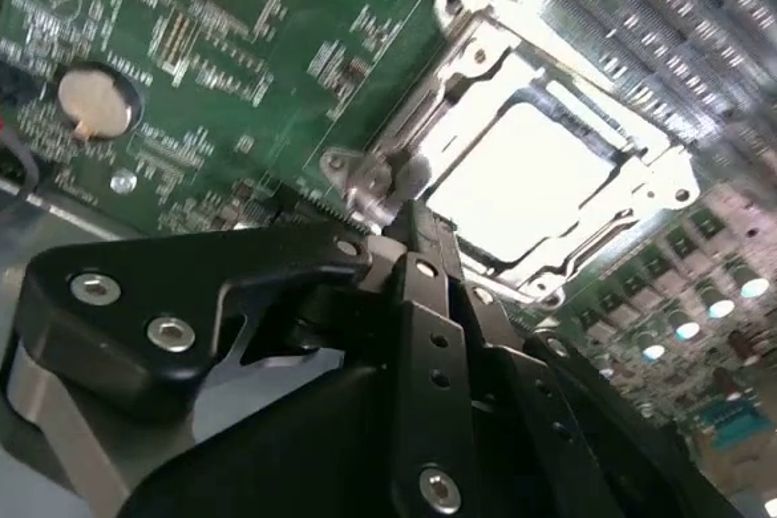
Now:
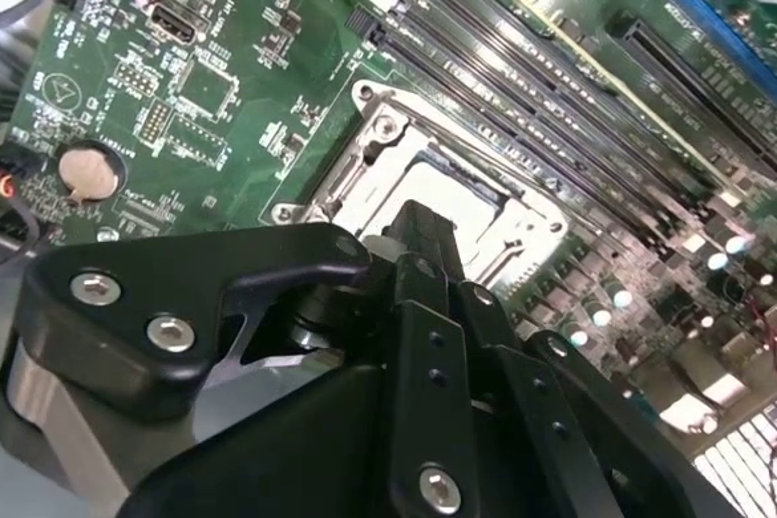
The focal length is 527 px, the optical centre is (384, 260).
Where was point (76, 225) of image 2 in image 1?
[85, 167]
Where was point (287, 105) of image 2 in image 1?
[346, 20]
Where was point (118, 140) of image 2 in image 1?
[130, 61]
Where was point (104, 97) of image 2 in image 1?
[109, 3]
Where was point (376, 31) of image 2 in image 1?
out of view
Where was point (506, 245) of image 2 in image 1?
[615, 214]
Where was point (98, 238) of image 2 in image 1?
[113, 184]
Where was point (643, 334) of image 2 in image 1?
[765, 328]
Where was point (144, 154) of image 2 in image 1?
[162, 81]
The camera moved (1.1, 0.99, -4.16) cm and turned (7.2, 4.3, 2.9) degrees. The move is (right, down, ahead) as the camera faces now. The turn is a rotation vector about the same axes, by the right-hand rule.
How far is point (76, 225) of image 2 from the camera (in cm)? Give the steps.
Match in image 1: (85, 167)
Lens distortion: small
Corrected for the turn = (85, 167) rotated by (-7.2, -4.3, -2.9) degrees = (32, 248)
Parallax in x = 32 - 76 = -44 px
Pixels from centre = 32 - 384 = -352 px
Depth = (focal length * move right - pixels from centre * move ahead) / parallax = (527 * 1.1 - (-352) * (-4.16)) / (-44) = (579.7 - 1464.32) / (-44) = -884.62 / (-44) = 20.1 cm
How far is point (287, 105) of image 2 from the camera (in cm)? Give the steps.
Match in image 1: (346, 20)
Lens distortion: small
Corrected for the turn = (346, 20) rotated by (-7.2, -4.3, -2.9) degrees = (299, 97)
Parallax in x = 299 - 287 = 12 px
Pixels from centre = 299 - 384 = -85 px
Depth = (focal length * move right - pixels from centre * move ahead) / parallax = (527 * 1.1 - (-85) * (-4.16)) / 12 = (579.7 - 353.6) / 12 = 226.1 / 12 = 18.8 cm
